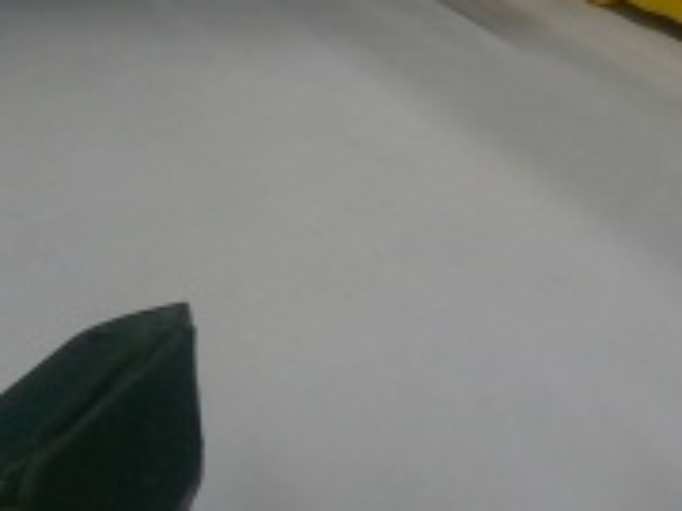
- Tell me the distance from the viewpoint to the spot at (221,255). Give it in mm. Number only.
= 221
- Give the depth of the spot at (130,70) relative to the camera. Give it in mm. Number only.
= 293
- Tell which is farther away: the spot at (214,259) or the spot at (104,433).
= spot at (214,259)
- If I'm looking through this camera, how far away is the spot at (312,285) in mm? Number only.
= 213
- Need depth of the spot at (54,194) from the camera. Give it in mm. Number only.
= 239
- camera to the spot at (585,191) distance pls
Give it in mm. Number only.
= 249
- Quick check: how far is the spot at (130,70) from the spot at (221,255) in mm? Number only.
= 102
